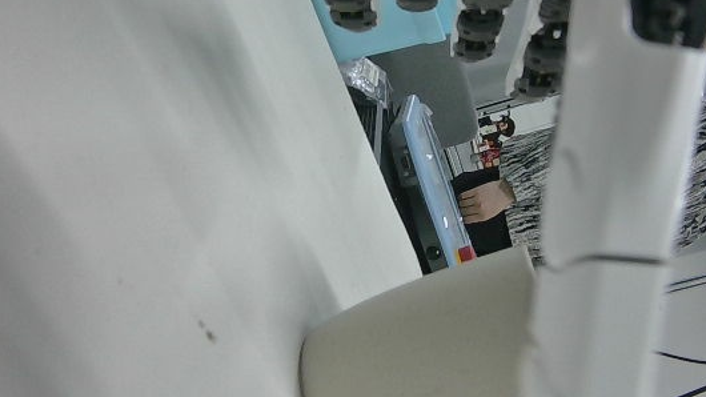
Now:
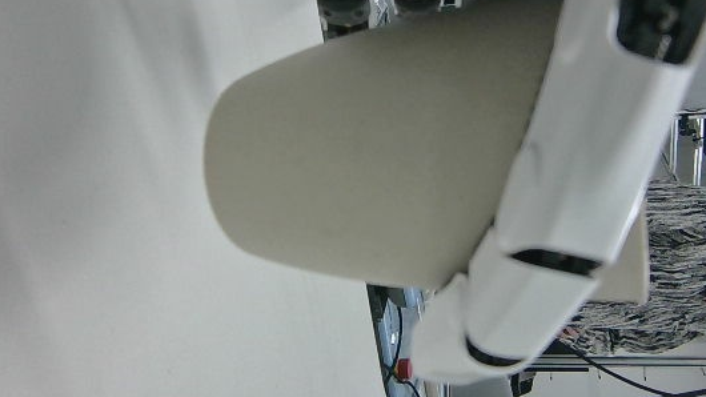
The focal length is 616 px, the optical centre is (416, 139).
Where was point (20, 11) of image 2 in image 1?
[263, 341]
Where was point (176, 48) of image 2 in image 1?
[325, 273]
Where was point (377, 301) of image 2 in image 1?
hidden
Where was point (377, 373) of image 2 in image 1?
out of view
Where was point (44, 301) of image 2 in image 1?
out of view
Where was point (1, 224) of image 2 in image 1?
out of view
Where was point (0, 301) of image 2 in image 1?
out of view
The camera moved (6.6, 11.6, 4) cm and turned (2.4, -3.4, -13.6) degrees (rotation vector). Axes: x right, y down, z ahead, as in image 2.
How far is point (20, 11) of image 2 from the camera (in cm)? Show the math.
Same point in image 1: (263, 341)
Lens distortion: small
Corrected for the turn = (263, 341) rotated by (-2.4, 3.4, 13.6) degrees = (253, 329)
Shift in y = 329 - 11 = 318 px
Pixels from centre = 329 - 139 = 190 px
Depth = (focal length · move down - pixels from centre · move ahead) / shift = (616 · 11.6 - 190 · 4) / 318 = (7145.6 - 760) / 318 = 6385.6 / 318 = 20.1 cm
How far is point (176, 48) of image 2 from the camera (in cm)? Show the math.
Same point in image 1: (325, 273)
Lens distortion: small
Corrected for the turn = (325, 273) rotated by (-2.4, 3.4, 13.6) degrees = (329, 278)
Shift in y = 278 - 48 = 230 px
Pixels from centre = 278 - 139 = 139 px
Depth = (focal length · move down - pixels from centre · move ahead) / shift = (616 · 11.6 - 139 · 4) / 230 = (7145.6 - 556) / 230 = 6589.6 / 230 = 28.7 cm
